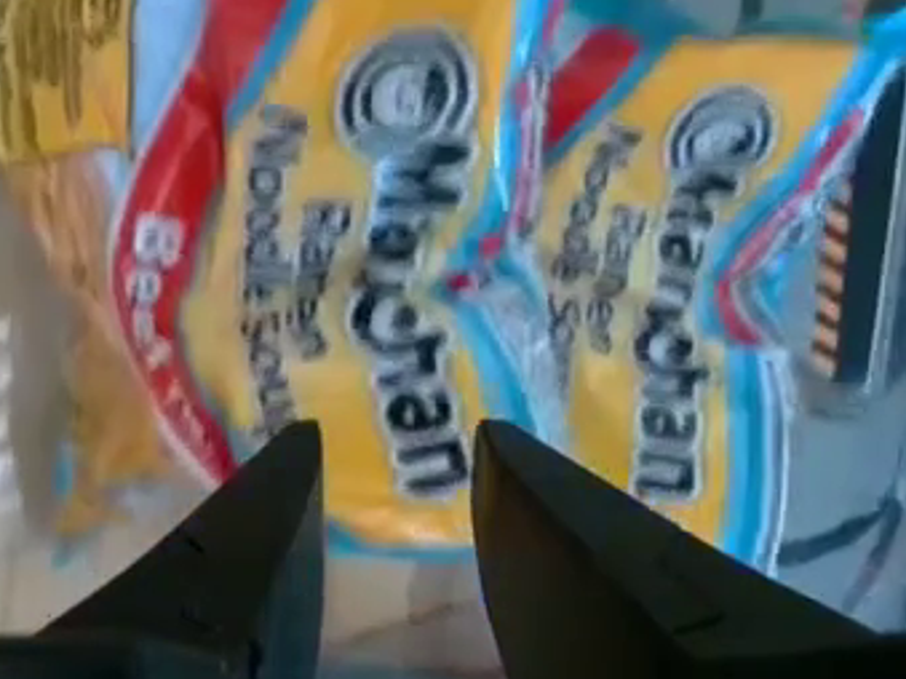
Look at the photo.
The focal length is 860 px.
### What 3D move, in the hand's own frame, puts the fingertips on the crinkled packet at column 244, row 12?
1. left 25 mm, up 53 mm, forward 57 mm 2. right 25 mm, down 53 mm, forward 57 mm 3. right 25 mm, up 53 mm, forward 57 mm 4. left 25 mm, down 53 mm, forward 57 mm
1

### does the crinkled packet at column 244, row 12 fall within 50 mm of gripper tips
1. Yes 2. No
2

